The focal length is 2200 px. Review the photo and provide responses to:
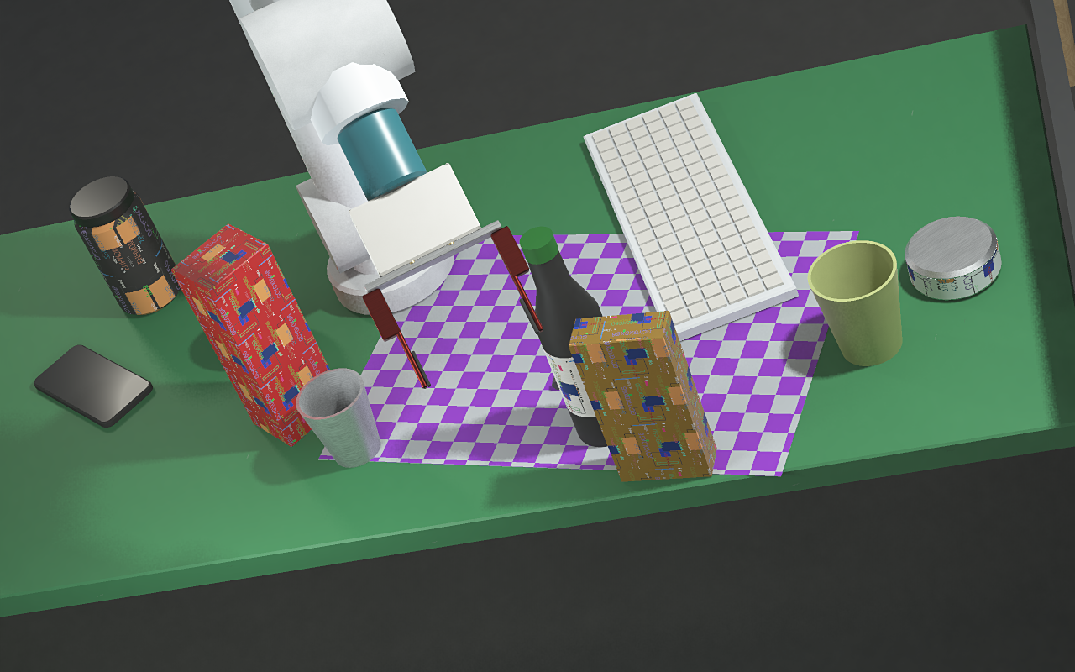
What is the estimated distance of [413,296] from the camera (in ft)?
7.357

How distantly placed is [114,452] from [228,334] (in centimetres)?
24.7

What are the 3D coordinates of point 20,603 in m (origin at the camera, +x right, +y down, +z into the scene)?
(-0.498, 0.258, 2.119)

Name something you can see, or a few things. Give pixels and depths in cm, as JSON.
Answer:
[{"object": "keyboard", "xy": [689, 217], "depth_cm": 220.2}, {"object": "can", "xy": [953, 258], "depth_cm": 201.2}]

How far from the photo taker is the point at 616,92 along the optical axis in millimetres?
3495

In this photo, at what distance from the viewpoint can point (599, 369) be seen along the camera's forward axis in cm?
188.0

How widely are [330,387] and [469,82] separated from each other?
1614 mm

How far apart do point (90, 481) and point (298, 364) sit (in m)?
0.262

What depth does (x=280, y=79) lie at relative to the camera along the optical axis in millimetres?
1710

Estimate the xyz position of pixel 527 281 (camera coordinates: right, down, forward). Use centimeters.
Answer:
(-1.1, -5.5, 222.7)

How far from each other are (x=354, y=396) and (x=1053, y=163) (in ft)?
4.407

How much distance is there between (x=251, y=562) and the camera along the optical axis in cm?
205.7

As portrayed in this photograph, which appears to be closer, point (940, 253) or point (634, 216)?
point (940, 253)

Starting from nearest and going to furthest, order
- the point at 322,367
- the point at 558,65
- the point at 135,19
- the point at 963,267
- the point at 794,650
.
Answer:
the point at 963,267, the point at 322,367, the point at 794,650, the point at 558,65, the point at 135,19

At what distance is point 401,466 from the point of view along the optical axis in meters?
2.080

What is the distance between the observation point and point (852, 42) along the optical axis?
340.7cm

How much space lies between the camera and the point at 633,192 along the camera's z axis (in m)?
2.254

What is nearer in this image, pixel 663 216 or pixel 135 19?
pixel 663 216
